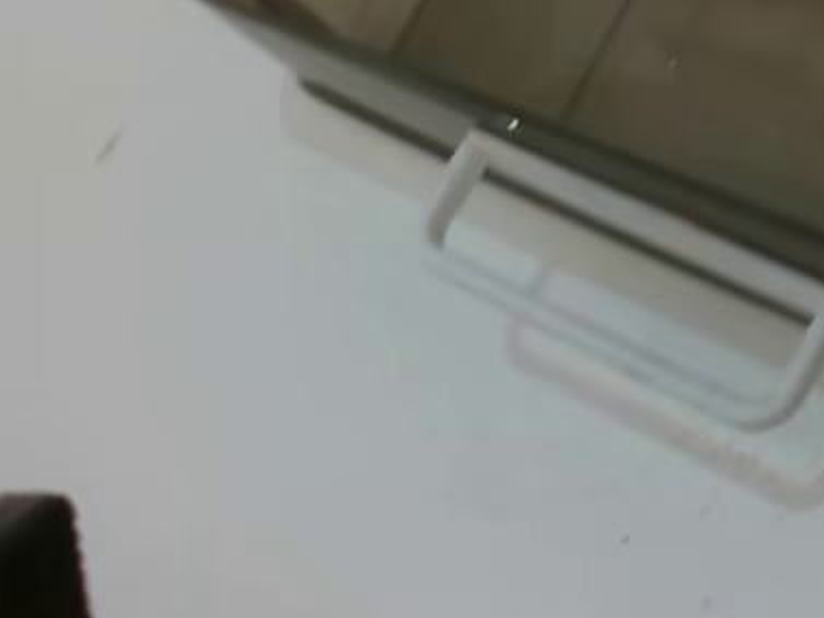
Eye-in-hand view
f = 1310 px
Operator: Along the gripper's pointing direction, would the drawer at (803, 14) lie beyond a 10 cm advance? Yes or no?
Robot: Yes
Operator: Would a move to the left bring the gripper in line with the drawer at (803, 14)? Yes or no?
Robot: No
